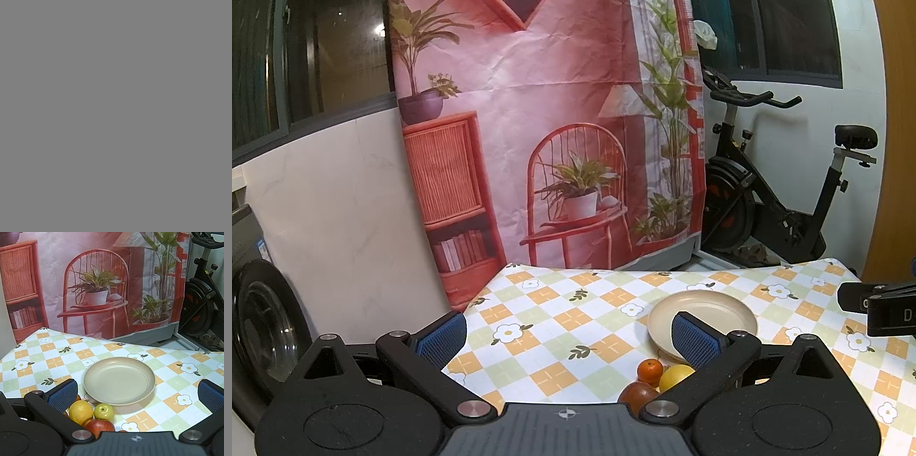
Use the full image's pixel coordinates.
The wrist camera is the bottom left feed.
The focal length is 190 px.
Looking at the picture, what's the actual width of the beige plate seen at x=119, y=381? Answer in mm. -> 198
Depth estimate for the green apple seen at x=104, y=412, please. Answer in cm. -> 38.3
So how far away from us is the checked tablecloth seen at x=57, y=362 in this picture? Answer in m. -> 0.589
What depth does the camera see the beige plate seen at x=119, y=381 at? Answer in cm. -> 52.2
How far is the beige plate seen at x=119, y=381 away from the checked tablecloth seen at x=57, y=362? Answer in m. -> 0.232
